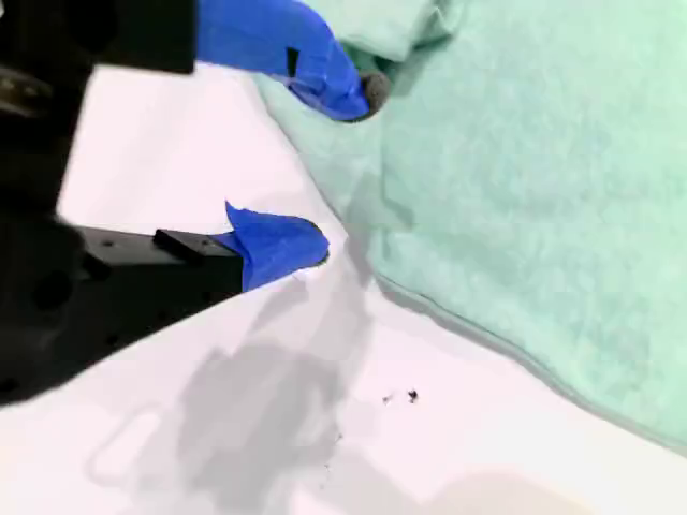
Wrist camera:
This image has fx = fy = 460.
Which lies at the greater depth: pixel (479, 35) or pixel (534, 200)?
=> pixel (479, 35)
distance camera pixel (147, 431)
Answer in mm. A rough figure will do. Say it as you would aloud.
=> one hundred seventy millimetres
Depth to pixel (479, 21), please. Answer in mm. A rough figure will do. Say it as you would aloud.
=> one hundred eighty-eight millimetres
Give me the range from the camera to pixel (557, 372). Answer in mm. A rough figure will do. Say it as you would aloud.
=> one hundred twenty-nine millimetres
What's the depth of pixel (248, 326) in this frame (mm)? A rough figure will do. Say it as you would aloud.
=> one hundred seventy-four millimetres
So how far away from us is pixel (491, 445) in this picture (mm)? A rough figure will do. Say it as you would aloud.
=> one hundred twenty-nine millimetres
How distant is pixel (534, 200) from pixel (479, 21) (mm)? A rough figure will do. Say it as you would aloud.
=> ninety-one millimetres
